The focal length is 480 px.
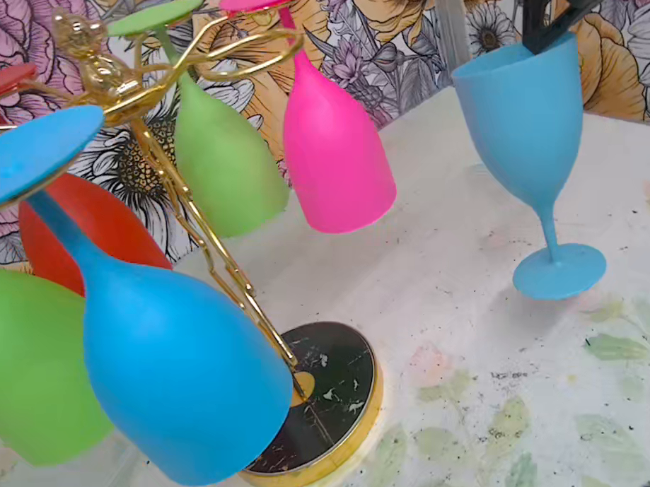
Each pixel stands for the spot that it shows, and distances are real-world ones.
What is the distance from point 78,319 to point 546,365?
13.63 inches

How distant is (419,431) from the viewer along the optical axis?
394 millimetres

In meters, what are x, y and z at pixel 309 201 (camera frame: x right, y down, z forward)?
(-0.009, -0.031, 0.390)

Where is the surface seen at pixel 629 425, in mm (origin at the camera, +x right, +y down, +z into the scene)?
(230, 130, 322)

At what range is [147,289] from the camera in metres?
0.239

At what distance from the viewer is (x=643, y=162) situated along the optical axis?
1.729 ft

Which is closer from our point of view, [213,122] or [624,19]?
[213,122]

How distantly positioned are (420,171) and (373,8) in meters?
0.301

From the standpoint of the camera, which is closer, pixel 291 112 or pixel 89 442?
pixel 89 442

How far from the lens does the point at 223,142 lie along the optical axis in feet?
1.364

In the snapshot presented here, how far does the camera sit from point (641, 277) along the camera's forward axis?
1.352 feet

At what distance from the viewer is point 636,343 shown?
0.366 m

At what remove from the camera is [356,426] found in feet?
1.317

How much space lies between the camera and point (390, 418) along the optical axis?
0.416 meters

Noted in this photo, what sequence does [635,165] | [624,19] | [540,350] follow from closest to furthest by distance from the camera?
[540,350], [635,165], [624,19]

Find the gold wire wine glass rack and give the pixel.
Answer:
(204, 221)

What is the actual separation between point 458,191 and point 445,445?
345mm

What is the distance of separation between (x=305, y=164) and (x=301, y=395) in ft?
0.648
